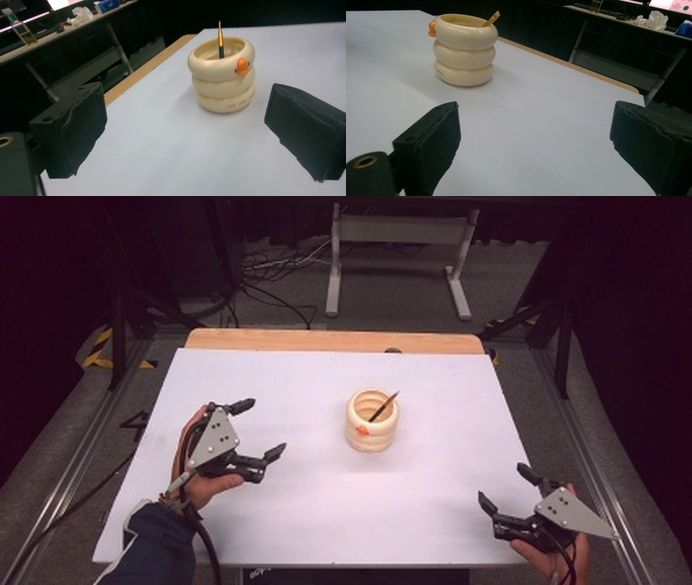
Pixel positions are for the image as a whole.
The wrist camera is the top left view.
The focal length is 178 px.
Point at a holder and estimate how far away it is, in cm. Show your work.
Position in the image: (222, 80)
Opposite edges: (192, 75), (255, 73)
Size in pixels = √((255 − 192)² + (75 − 73)²) = 63 px
Physical size ≈ 9.8 cm
Depth = focal length × physical size ÷ size in pixels = 178 × 9.8 ÷ 63 = 27.7 cm
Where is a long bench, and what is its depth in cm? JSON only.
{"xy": [52, 39], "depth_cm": 100.8}
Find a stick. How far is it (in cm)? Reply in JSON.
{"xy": [220, 39], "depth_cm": 29.8}
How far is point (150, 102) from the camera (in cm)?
39.4
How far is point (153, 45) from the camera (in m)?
2.81
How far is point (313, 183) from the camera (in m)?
0.19
